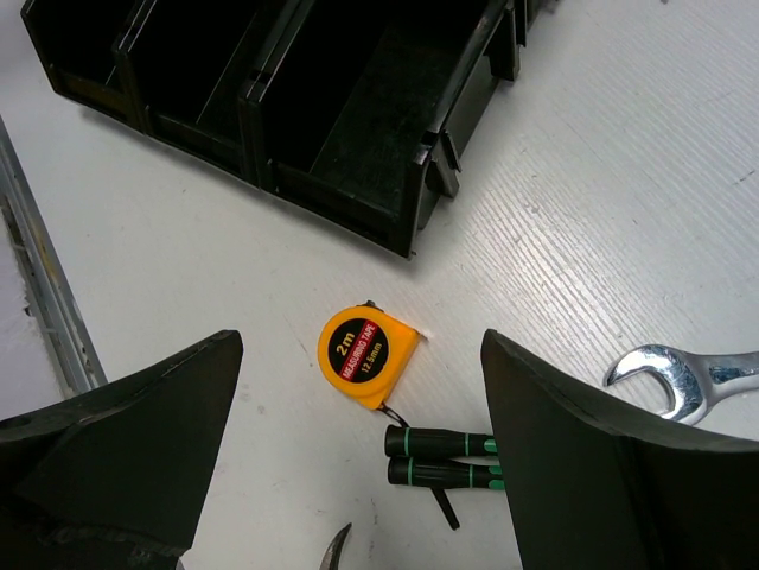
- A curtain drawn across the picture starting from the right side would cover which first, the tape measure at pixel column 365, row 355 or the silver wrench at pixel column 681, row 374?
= the silver wrench
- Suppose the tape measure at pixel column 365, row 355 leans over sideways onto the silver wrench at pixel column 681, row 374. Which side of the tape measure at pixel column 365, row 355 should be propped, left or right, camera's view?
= right
